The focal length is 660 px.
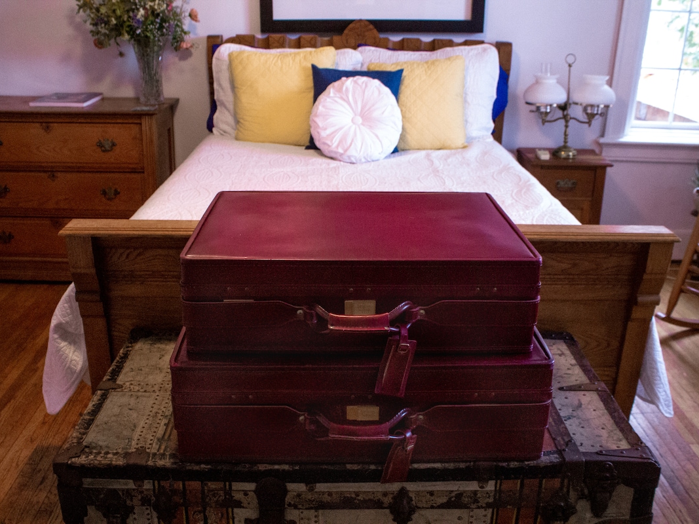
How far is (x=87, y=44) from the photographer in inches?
122

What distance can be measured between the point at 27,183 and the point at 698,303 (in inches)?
119

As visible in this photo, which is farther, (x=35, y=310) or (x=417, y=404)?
(x=35, y=310)

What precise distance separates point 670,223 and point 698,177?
27 cm

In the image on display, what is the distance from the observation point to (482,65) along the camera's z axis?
2.77 metres

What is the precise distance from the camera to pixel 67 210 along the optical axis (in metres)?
2.94

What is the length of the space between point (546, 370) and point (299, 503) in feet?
1.69

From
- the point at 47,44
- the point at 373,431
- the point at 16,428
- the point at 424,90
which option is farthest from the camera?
the point at 47,44

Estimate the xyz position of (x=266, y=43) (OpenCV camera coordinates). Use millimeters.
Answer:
(-378, -994, 2998)

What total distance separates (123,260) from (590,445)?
3.67 ft

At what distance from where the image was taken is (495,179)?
223 cm

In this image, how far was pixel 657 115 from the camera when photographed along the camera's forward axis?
10.9 ft

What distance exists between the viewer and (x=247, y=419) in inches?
46.0

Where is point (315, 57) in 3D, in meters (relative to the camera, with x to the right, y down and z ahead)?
(-0.14, -0.83, 2.67)

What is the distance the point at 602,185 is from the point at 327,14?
4.81 ft

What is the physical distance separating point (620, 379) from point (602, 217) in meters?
1.85

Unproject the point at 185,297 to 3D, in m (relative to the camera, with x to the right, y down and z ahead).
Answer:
(-0.28, 0.06, 1.13)

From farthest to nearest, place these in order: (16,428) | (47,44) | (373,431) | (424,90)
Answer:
(47,44), (424,90), (16,428), (373,431)

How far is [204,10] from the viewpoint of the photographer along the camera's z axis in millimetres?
3051

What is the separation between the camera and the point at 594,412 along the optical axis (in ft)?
4.47

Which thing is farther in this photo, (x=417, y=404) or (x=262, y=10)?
(x=262, y=10)

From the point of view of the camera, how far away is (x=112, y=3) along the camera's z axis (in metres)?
2.75

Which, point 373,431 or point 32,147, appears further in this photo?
point 32,147
